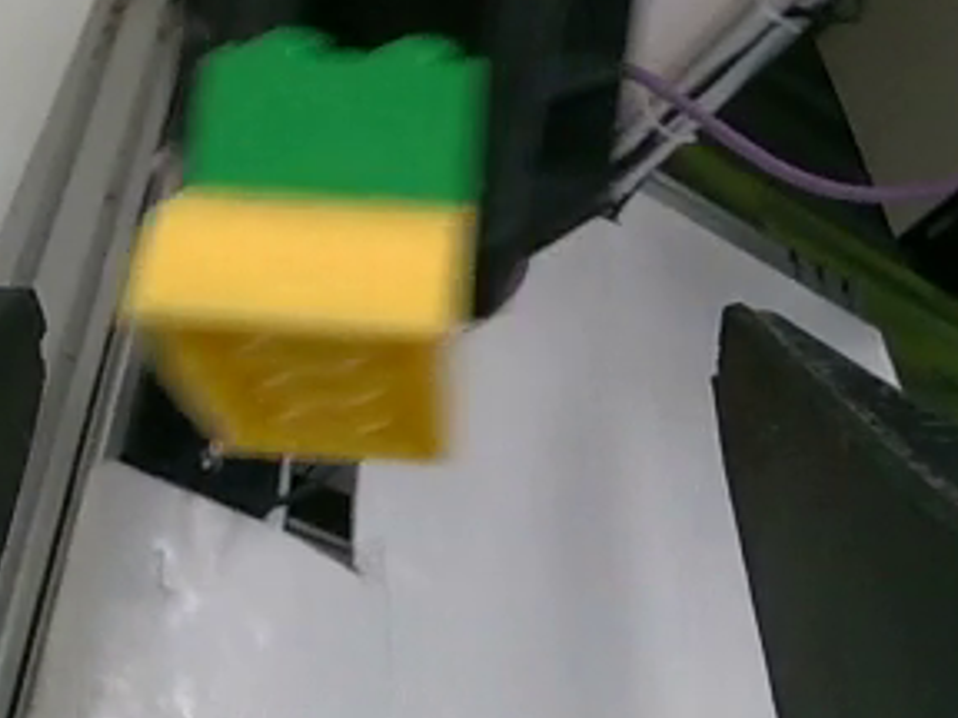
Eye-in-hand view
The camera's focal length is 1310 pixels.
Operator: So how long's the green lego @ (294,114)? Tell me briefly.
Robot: Roughly 35mm.
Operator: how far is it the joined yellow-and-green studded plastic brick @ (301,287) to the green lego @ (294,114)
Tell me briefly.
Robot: Somewhere around 25mm.
